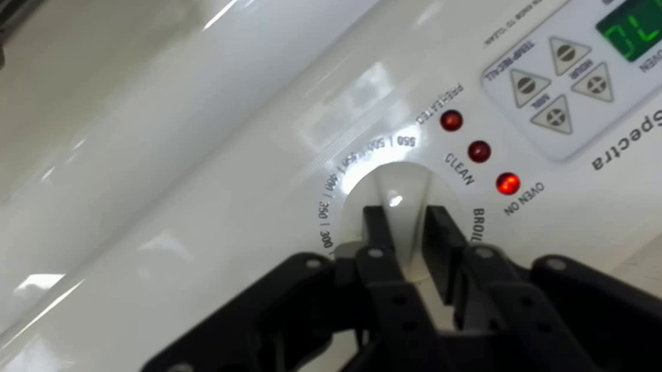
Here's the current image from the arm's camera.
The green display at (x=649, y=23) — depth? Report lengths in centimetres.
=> 18.0 cm
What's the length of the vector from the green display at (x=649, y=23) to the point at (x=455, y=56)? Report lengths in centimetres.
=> 7.9 cm
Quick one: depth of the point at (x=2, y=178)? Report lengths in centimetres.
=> 29.8 cm
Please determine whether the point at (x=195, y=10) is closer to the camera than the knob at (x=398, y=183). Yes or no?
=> no
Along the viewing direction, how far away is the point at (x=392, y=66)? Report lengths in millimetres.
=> 190 mm
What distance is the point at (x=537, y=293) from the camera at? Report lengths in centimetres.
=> 10.2 cm
